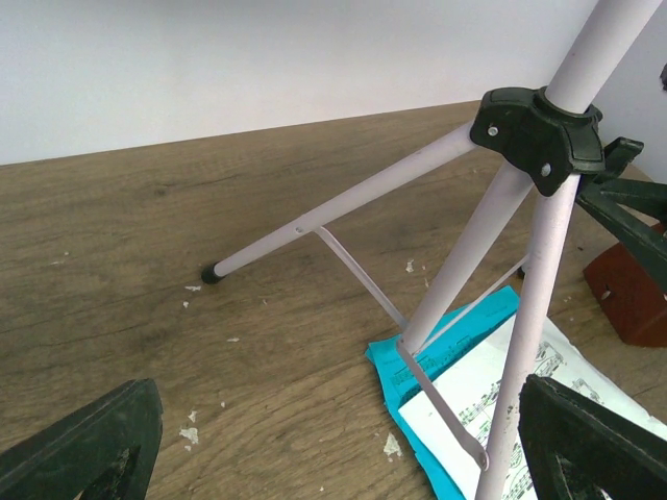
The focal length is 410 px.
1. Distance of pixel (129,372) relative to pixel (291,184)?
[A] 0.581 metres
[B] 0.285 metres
[B]
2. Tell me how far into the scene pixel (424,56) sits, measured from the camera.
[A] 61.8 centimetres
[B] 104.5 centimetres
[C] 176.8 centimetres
[A]
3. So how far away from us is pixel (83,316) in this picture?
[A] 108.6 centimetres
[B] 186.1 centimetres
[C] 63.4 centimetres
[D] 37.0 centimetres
[D]
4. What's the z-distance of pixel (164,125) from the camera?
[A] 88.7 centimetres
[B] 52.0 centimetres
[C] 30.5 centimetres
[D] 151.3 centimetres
[B]
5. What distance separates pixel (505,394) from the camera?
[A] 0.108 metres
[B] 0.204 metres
[B]
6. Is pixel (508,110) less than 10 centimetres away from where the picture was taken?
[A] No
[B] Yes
[A]
